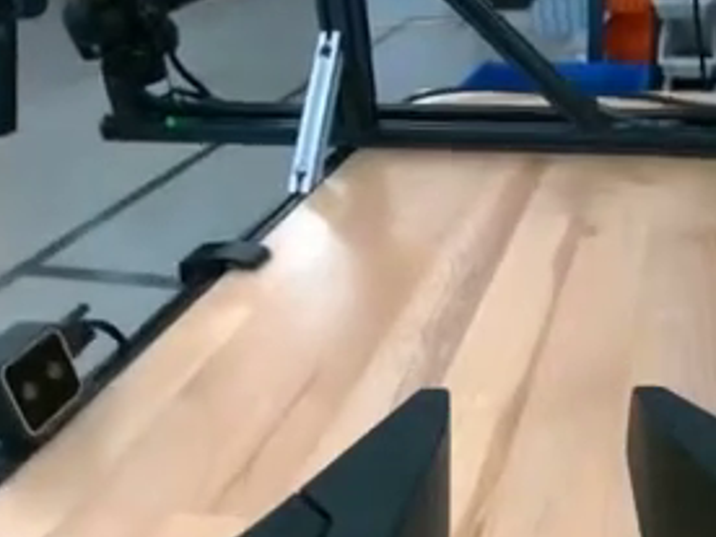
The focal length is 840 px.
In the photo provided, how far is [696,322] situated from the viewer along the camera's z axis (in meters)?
0.461

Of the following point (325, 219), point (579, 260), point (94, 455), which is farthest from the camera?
point (325, 219)

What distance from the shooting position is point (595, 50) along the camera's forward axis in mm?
2619

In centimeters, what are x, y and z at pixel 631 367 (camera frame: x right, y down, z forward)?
(14.6, 5.2, 43.3)

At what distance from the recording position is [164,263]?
2.450 m

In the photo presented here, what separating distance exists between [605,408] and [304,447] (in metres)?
0.149

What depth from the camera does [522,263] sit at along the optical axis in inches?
21.55

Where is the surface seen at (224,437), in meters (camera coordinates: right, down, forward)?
(-0.065, 0.084, 0.427)

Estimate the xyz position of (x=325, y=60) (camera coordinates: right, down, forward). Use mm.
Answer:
(-25, -178, 730)

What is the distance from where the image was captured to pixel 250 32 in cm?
405.6

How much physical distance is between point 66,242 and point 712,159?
226.0cm

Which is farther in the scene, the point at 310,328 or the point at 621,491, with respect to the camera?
the point at 310,328

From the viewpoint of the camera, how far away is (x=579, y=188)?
0.648 meters

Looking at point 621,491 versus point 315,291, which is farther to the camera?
point 315,291

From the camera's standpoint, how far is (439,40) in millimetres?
3718

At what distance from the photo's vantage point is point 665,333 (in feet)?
1.493

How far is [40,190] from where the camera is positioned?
3.024 m

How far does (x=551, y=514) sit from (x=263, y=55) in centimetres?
361.7

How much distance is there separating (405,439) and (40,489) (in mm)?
369

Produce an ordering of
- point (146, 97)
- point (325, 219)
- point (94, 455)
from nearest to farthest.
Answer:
point (94, 455), point (325, 219), point (146, 97)

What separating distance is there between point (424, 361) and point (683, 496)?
1.258 feet

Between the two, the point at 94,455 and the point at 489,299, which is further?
the point at 489,299

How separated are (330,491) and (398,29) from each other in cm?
391.9
